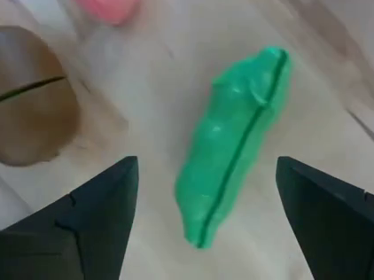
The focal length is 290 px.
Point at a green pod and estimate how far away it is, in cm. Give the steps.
Position in the image: (233, 158)
Edge pixels: (182, 222), (273, 47)
Size in the image = sqrt((273 - 182)**2 + (222 - 47)**2) = 197 px
True size ~ 8.9 cm
Depth = focal length * true size / size in the image = 290 * 8.9 / 197 = 13.1 cm
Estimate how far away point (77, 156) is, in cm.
16.8
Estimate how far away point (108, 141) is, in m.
0.163
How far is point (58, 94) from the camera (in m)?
0.135
